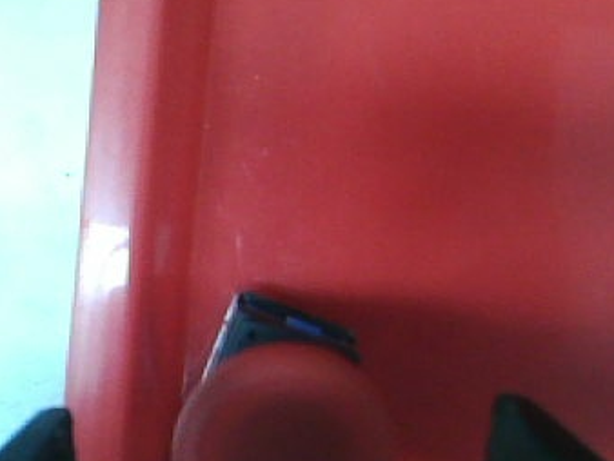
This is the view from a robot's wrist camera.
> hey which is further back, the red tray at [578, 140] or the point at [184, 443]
red tray at [578, 140]
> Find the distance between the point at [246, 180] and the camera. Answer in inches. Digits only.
8.5
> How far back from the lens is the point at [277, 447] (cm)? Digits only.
14.4
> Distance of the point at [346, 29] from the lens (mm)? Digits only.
216
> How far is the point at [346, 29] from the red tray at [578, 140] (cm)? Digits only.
6.4
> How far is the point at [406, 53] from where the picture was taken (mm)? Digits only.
218
